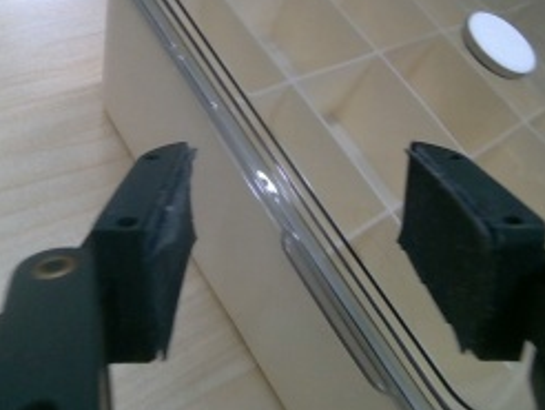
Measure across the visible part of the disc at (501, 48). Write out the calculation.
Physical span ≈ 3.5 cm
Opposite edges: (469, 16), (527, 74)
Span in pixels = √((527 - 469)² + (74 - 16)²) = 82 px
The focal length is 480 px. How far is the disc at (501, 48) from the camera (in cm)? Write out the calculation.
Distance = focal length · physical span / span in pixels = 480 · 3.5 / 82 = 20.5 cm
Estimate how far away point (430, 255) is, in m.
0.089
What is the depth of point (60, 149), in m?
0.197
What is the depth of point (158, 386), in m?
0.162
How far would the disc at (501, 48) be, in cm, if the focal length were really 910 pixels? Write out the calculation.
Distance = focal length · physical span / span in pixels = 910 · 3.5 / 82 = 38.8 cm
